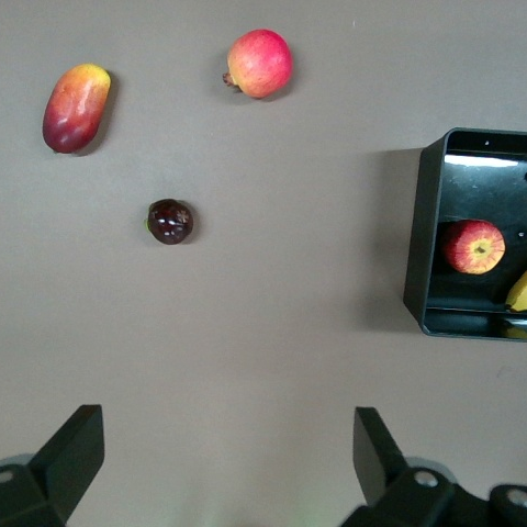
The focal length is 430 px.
Width of the apple at <474, 247> please. Use a full sentence.
Answer:
A grasp on the apple at <474, 247> requires a jaw opening of about 7.2 centimeters.
How far is the box at <417, 243> from where the picture was taken? Use a full sentence.
Answer:
In camera coordinates, the box at <417, 243> has a depth of 55.6 centimeters.
